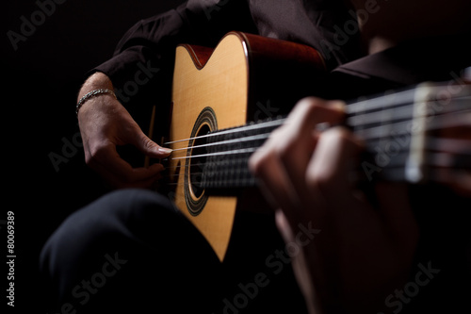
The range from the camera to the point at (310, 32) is 83.2 cm.
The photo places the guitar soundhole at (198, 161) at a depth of 80.1 cm.
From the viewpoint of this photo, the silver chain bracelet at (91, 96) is 98.1 cm away.
